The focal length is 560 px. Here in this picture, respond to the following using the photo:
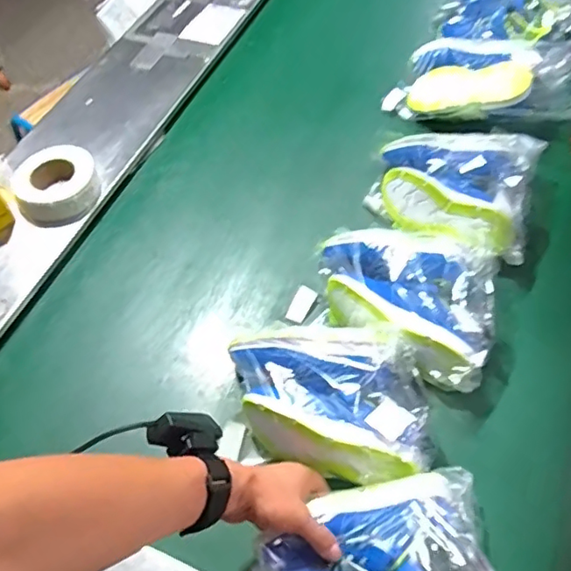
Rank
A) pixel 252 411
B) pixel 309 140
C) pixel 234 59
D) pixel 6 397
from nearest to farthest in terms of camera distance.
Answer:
pixel 252 411 → pixel 6 397 → pixel 309 140 → pixel 234 59

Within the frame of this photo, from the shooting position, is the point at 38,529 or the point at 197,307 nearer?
the point at 38,529

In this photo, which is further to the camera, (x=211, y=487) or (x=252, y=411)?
(x=252, y=411)

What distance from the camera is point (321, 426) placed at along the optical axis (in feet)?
2.063

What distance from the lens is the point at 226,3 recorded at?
130.3 centimetres

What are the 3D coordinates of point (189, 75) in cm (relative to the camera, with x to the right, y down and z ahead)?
(-20.1, -44.0, 117.4)

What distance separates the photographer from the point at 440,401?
706 mm

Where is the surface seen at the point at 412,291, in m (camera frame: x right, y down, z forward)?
(0.165, 0.007, 0.737)

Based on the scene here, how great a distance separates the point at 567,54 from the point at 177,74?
2.433 ft

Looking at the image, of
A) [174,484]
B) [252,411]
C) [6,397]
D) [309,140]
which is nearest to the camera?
[174,484]

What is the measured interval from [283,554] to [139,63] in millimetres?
1028

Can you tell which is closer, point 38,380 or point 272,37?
point 38,380

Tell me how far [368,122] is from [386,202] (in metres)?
0.214

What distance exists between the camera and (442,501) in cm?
58.7

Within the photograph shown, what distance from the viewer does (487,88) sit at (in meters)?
0.923

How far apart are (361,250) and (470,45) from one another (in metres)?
0.493

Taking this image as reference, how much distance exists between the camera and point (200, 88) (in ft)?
3.781

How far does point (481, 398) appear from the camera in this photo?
713mm

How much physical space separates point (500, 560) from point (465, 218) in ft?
1.448

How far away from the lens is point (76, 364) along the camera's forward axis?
801mm

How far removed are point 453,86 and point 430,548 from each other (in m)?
0.732

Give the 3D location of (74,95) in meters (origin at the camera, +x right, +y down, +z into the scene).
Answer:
(-0.424, -0.383, 1.122)

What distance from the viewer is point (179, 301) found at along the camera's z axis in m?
0.843
